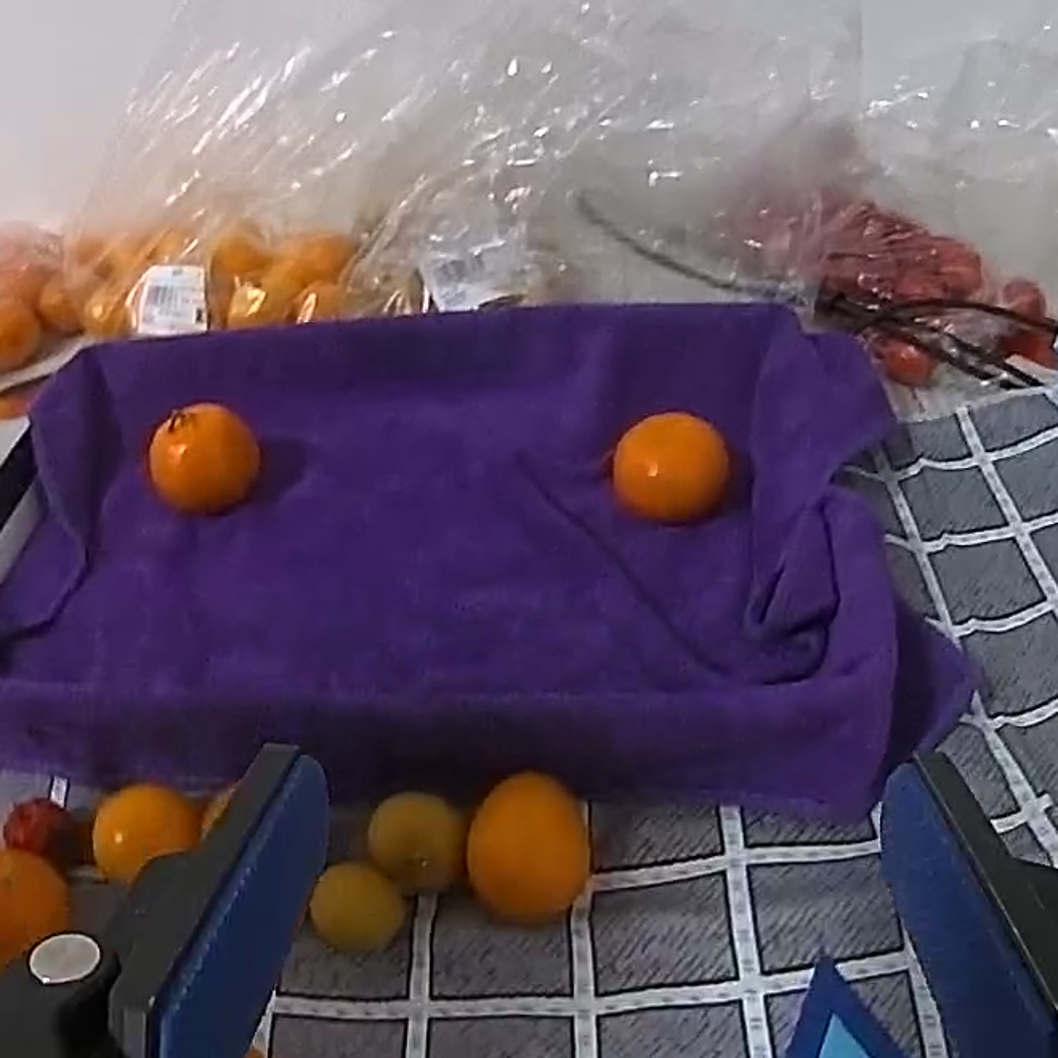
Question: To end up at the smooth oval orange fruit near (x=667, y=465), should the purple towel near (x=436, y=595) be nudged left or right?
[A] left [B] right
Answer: [B]

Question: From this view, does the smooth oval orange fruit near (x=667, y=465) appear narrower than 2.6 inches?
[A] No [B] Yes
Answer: [B]

